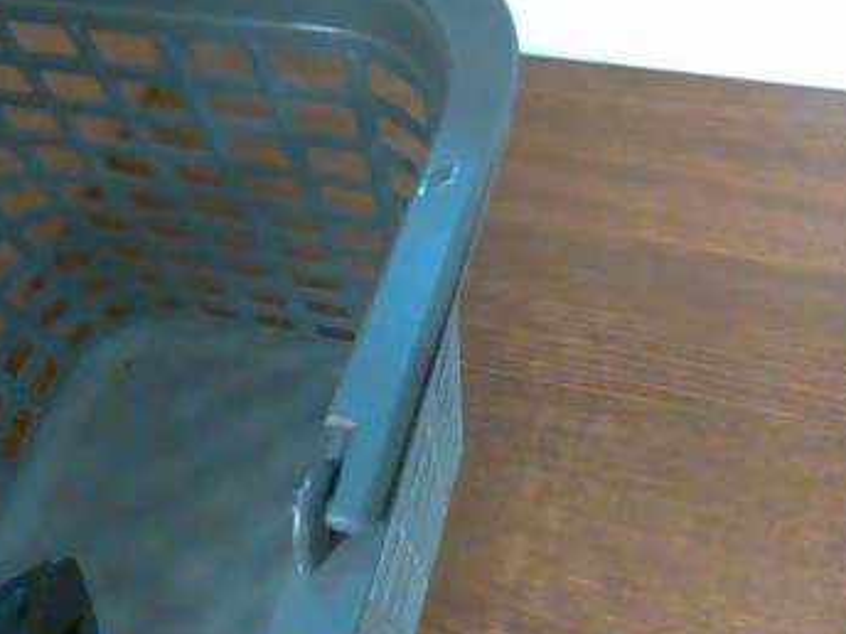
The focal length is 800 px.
[INFO] fingertips to the grey basket at pixel (x=441, y=192) along approach axis (millimetres): 107
[INFO] the grey basket at pixel (x=441, y=192) lateral offset from jaws (millimetres; positive means left): 11
[INFO] Hand cam up/down from the gripper axis for the grey basket at pixel (x=441, y=192): up
